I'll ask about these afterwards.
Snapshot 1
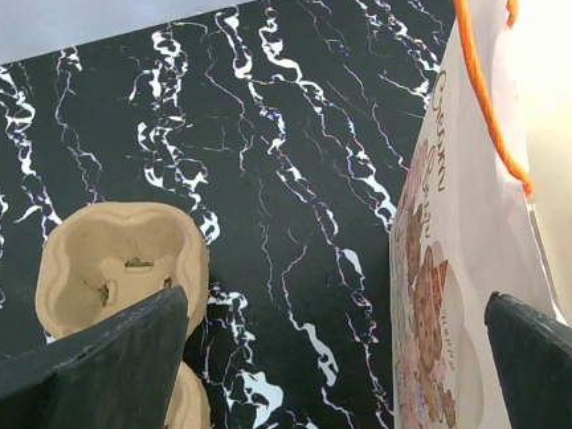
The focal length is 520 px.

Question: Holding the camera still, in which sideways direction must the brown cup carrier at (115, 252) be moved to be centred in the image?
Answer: right

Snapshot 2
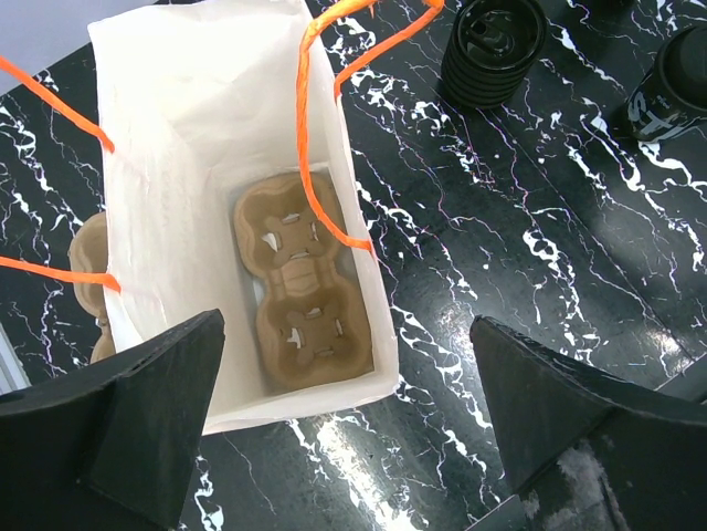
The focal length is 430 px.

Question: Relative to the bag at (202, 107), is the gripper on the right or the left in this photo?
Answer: right

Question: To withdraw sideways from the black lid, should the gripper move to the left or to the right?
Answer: left

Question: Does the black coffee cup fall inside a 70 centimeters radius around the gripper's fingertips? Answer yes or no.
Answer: yes

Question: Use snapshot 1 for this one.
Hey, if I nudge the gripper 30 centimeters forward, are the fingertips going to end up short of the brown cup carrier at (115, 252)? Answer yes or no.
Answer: no

